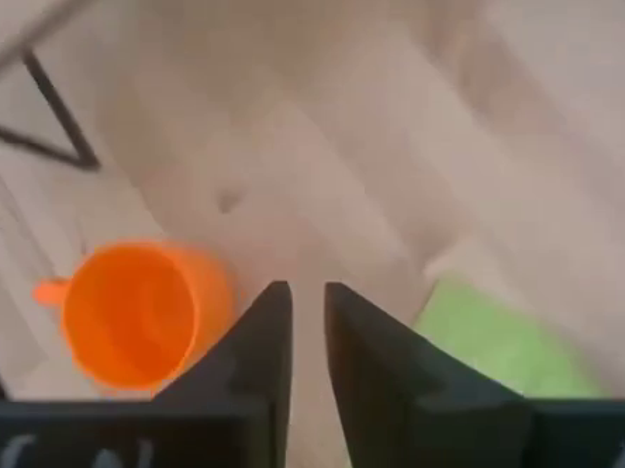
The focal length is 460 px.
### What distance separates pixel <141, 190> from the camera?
~34.9 centimeters

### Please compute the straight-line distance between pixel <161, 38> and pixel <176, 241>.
~16.4 centimeters

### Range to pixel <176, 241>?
~34.3 centimeters

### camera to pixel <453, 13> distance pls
~32.9 centimeters

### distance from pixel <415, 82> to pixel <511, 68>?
~6.4 centimeters

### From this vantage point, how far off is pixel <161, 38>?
~35.4 centimeters

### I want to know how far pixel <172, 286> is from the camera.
~31.9 centimeters

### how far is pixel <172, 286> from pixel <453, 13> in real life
~27.9 centimeters

